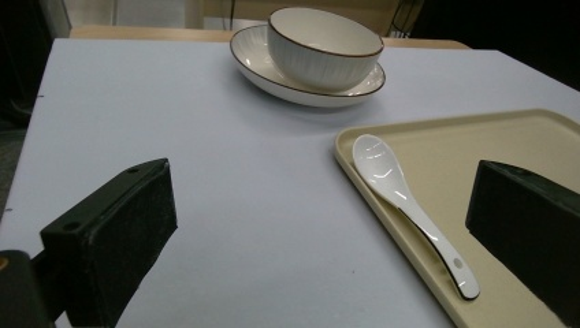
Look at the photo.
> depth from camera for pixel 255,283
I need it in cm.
16.9 centimeters
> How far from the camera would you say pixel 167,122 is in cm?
25.8 centimeters
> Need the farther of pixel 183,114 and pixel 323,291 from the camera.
Pixel 183,114
